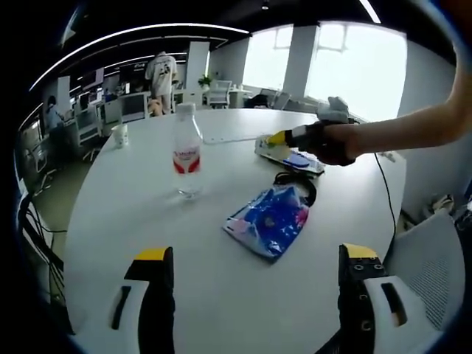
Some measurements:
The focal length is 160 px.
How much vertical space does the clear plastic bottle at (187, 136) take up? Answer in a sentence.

I'd say 6.6 in.

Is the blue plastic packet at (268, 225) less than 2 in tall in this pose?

yes

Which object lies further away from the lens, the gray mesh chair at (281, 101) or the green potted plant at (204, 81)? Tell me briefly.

Looks like the green potted plant.

